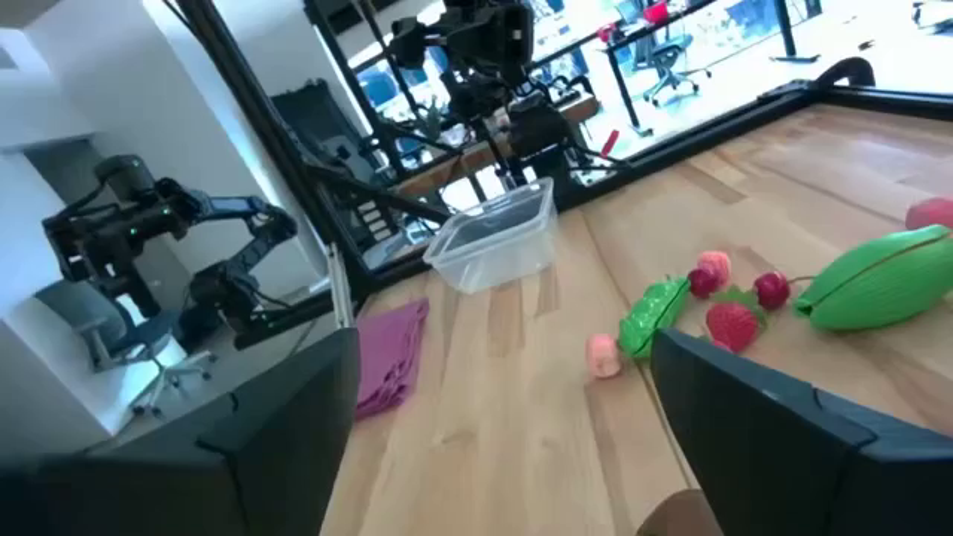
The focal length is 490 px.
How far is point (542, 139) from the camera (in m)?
0.70
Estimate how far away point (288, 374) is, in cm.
7.9
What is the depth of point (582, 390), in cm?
36.7
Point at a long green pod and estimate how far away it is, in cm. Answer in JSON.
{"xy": [888, 280], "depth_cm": 27.4}
